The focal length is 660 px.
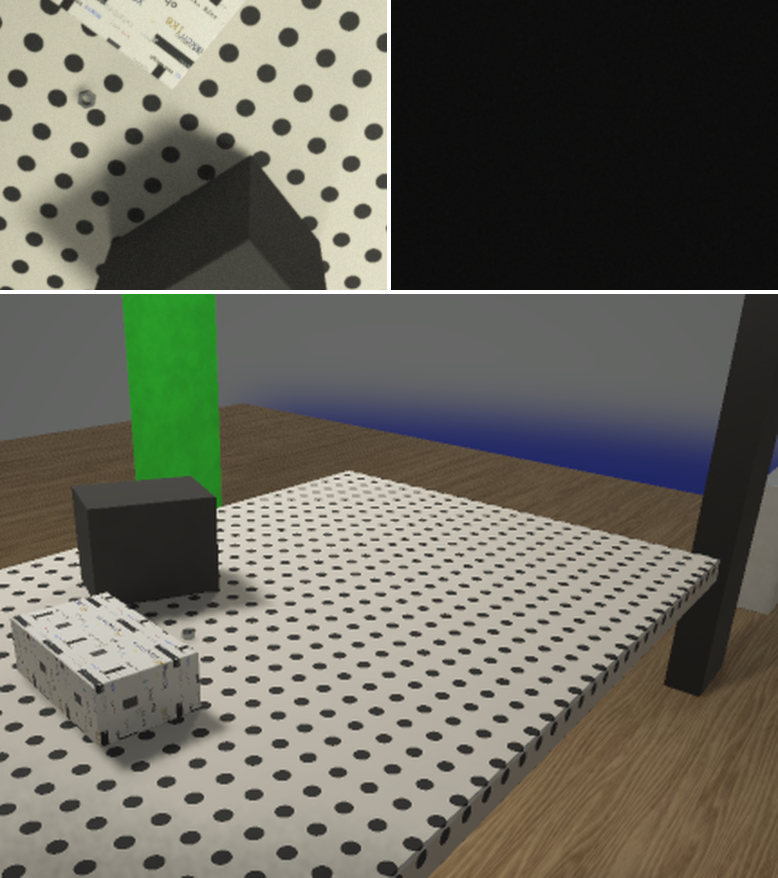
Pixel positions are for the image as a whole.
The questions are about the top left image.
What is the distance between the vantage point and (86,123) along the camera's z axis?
41.3 cm

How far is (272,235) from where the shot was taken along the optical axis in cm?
36.0

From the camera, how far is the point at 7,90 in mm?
409

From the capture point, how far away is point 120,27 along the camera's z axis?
33.6cm

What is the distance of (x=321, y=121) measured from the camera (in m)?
0.398

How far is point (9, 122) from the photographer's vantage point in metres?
0.418
